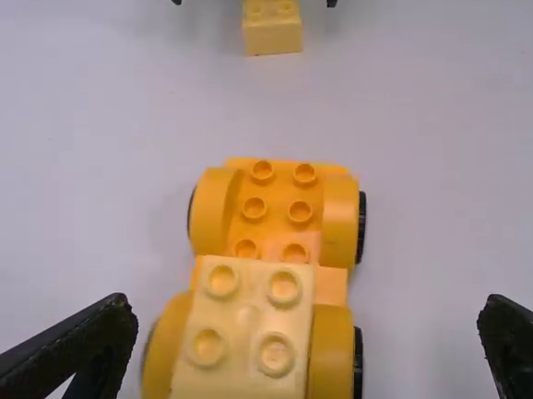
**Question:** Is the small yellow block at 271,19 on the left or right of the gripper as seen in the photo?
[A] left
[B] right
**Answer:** A

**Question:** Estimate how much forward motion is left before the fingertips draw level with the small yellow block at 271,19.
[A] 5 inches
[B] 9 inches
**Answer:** A

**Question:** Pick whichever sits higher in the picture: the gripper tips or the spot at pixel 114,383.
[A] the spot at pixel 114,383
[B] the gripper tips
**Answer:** B

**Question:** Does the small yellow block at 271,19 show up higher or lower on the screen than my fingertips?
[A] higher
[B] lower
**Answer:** A

